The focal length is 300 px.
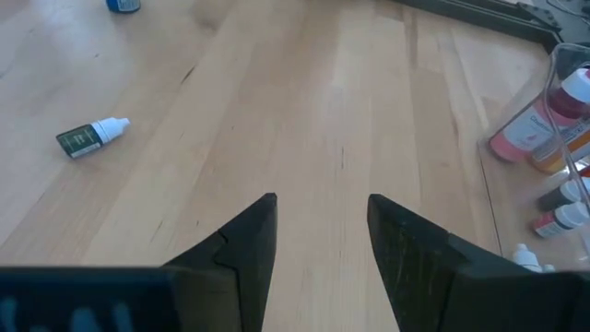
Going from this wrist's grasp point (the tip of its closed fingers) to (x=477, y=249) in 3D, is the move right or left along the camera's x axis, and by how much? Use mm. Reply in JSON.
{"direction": "right", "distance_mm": 32}

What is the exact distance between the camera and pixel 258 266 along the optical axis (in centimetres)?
7.6

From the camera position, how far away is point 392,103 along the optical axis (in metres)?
0.32

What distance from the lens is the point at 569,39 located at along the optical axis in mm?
436

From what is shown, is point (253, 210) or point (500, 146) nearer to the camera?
point (253, 210)

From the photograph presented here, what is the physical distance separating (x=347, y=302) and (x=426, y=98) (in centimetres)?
25.1

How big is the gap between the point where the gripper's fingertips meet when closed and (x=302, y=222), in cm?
11.8

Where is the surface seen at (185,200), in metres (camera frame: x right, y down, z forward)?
(-0.079, 0.025, 0.218)

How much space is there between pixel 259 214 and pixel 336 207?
6.25 inches

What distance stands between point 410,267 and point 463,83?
371 millimetres

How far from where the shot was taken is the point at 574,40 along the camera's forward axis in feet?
1.43

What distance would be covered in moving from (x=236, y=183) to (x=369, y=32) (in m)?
0.29

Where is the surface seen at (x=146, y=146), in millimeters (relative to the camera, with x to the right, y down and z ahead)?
(-118, -16, 238)

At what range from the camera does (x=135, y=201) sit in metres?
0.21

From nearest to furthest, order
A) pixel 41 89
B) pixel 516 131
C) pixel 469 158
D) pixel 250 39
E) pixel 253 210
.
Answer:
pixel 253 210 → pixel 41 89 → pixel 516 131 → pixel 469 158 → pixel 250 39

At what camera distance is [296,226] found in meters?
0.22

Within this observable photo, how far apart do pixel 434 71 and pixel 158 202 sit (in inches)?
13.86

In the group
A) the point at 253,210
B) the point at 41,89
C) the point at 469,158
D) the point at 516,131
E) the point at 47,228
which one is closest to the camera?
the point at 253,210

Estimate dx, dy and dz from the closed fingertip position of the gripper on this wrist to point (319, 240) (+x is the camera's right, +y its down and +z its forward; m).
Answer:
(0.009, 0.036, 0.110)

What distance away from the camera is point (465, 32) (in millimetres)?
450

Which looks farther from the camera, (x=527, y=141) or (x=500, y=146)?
(x=500, y=146)

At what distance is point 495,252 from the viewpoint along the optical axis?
24.1 cm

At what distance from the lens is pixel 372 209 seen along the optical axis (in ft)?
0.33

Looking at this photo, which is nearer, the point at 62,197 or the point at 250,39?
the point at 62,197

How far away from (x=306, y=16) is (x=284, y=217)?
0.960 feet

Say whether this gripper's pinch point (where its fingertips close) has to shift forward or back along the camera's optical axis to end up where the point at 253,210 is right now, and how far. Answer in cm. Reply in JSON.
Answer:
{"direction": "back", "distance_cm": 2.0}

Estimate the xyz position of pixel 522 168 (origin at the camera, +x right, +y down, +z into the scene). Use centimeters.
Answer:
(23.3, 0.2, 29.9)
